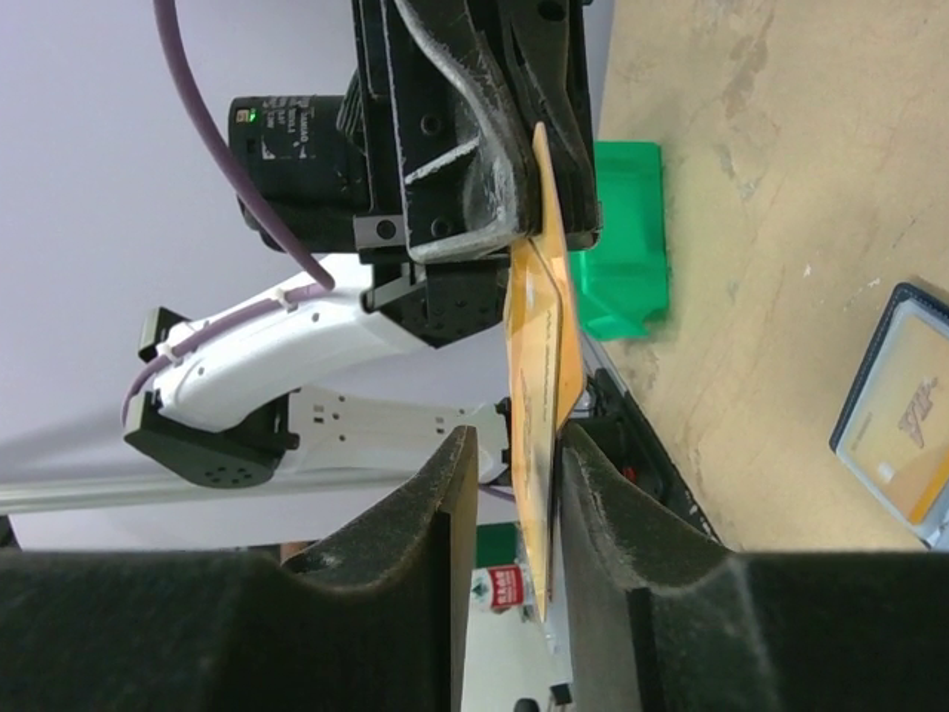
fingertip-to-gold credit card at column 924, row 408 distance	227 mm
